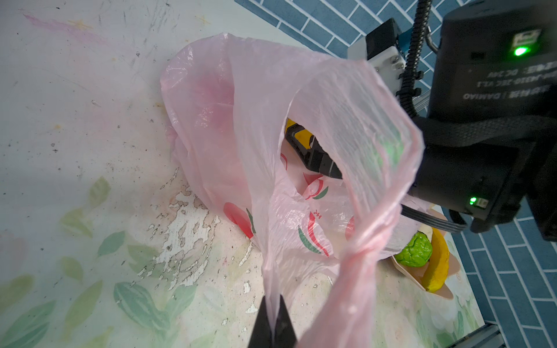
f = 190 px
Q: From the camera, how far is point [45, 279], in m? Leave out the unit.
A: 0.172
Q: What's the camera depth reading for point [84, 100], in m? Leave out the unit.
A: 0.234
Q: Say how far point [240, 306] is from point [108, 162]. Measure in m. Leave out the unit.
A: 0.223
